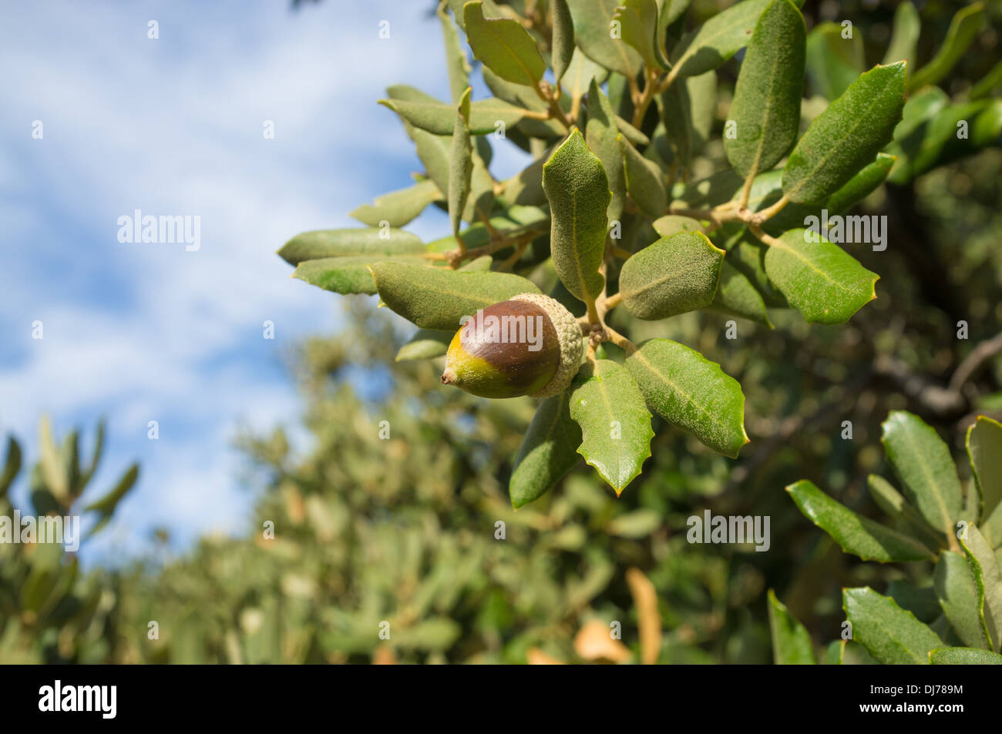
Q: Whats the length of the green leaf seen at (577,216)
(Unit: m)
A: roughly 0.032 meters
Q: How long is the brown acorn seen at (516,350) in actual size? (Unit: m)
A: roughly 0.026 meters
Q: Edge to edge, how wide is the brown acorn seen at (516,350)? (Unit: m)
A: roughly 0.018 meters
